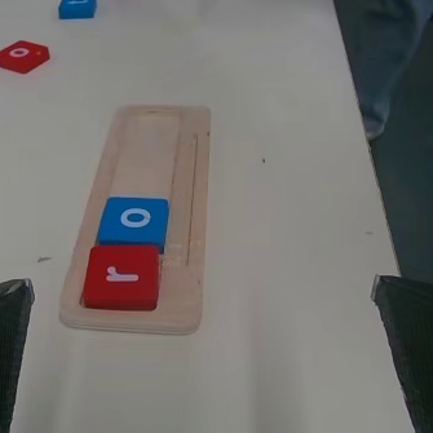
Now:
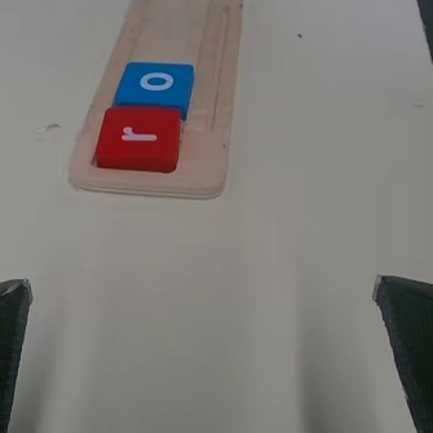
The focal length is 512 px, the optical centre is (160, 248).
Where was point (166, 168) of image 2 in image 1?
[147, 307]
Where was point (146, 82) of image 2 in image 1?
[126, 218]
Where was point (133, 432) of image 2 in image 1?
out of view
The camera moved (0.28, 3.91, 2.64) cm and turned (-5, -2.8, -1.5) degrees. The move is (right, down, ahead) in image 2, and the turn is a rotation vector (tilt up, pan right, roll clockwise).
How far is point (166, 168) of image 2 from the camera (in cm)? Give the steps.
Match in image 1: (147, 307)
Lens distortion: small
With the camera's turn undone = (147, 307) rotated by (5, 2.8, 1.5) degrees = (171, 262)
Shift in y = 262 - 168 = 94 px
Pixels from centre = 262 - 248 = 14 px
Depth = (focal length · move down - pixels from centre · move ahead) / shift = (512 · 3.91 - 14 · 2.64) / 94 = (2001.92 - 36.96) / 94 = 1964.96 / 94 = 20.9 cm
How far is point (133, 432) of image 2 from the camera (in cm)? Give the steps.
Match in image 1: out of view, so can't triangulate
Estimated depth ≈ 14.9 cm
